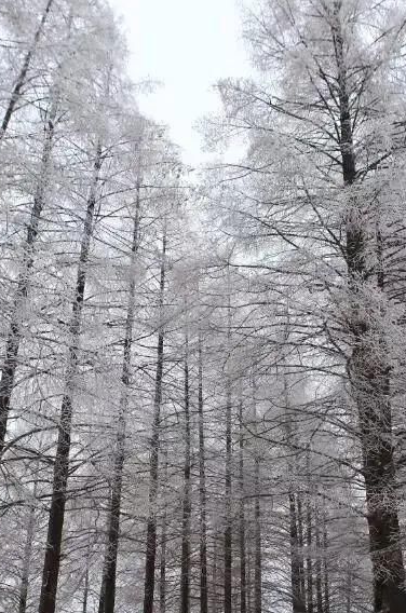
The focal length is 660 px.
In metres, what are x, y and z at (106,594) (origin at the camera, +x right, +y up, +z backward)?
(-2.15, -6.38, -14.26)

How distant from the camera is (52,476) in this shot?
14.1 m

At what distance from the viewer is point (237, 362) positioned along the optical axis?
11.2 meters

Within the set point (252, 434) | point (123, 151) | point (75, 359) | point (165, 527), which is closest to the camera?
point (75, 359)

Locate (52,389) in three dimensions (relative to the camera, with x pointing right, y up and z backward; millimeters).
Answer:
(-2285, -1260, -9991)

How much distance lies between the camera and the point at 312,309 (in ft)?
34.5

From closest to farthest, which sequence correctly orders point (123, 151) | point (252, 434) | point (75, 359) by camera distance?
point (75, 359) → point (252, 434) → point (123, 151)

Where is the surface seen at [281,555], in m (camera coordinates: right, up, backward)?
(2.78, -8.84, -22.77)

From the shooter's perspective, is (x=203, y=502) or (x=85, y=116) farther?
(x=203, y=502)

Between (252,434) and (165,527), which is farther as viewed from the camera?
(165,527)

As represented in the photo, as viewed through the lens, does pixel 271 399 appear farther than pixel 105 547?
No

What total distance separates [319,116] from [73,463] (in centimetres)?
840

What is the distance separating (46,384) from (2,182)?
3234mm

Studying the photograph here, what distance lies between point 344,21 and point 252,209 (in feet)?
13.6

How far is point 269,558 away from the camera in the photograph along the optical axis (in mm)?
23582

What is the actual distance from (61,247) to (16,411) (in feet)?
12.3

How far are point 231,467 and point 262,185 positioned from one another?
1233 cm

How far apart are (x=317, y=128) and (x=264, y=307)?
376 cm

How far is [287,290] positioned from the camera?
11.1 metres

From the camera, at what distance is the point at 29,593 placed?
85.7 ft

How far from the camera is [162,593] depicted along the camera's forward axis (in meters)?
22.3

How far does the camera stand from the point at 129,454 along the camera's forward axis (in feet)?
46.1

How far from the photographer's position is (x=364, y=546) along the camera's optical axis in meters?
13.0
